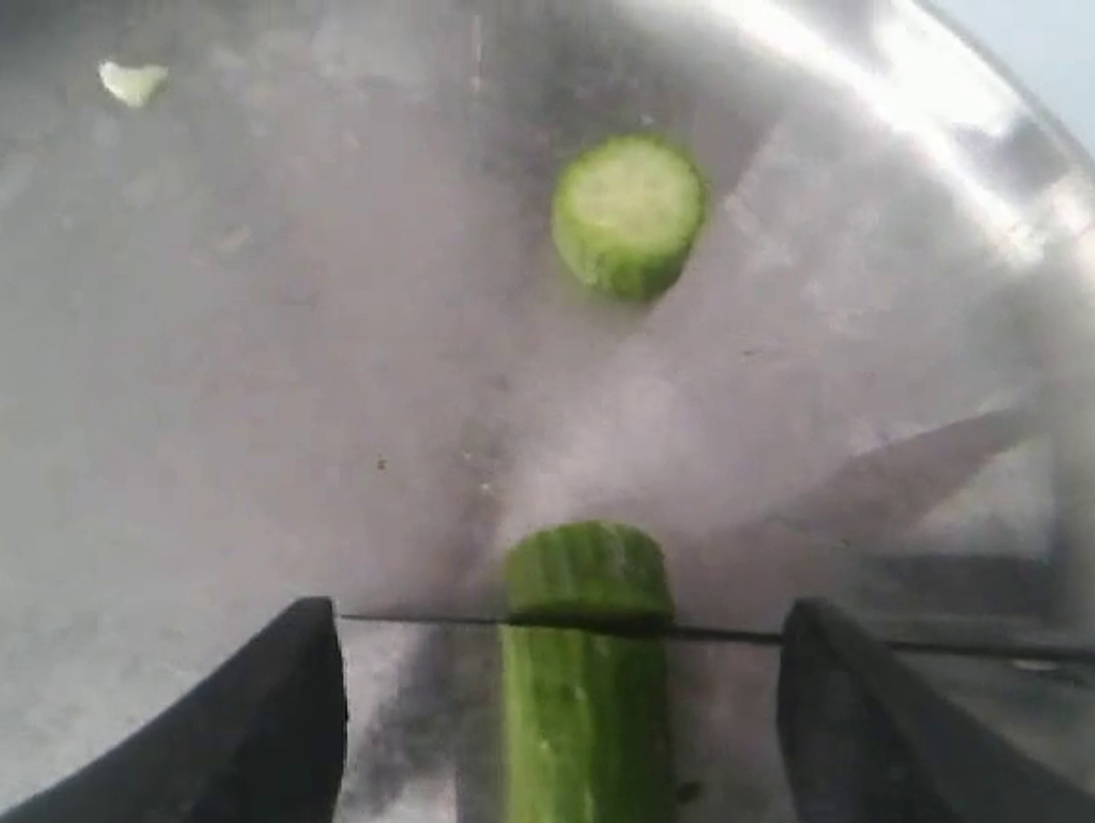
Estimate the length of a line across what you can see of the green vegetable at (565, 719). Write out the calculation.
Actual span: about 2.3 cm
Edges: (503, 720), (666, 718)
Span in pixels = sqrt((666 - 503)^2 + (720 - 718)^2) = 163 px
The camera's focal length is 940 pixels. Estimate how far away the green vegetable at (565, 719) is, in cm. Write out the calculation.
Distance from the camera = focal length * actual span / span in pixels = 940 * 2.3 / 163 = 13.3 cm
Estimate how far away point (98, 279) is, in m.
0.17
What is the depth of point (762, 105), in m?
0.18
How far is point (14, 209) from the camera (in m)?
0.17
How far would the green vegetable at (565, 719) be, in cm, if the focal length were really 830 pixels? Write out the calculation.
Distance from the camera = focal length * actual span / span in pixels = 830 * 2.3 / 163 = 11.7 cm
